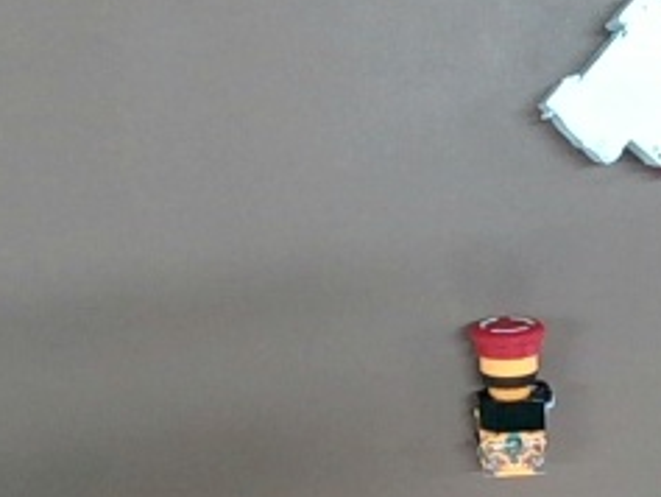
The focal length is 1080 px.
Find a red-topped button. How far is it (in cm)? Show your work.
Location: (503, 336)
Endpoints: (469, 337), (542, 337)
Size in the image = 542 - 469 = 73 px
Physical size: about 3.6 cm
Distance = focal length * physical size / size in the image = 1080 * 3.6 / 73 = 53.3 cm
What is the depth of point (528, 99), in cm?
54.8
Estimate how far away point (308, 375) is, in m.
0.565
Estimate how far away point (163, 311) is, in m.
0.562
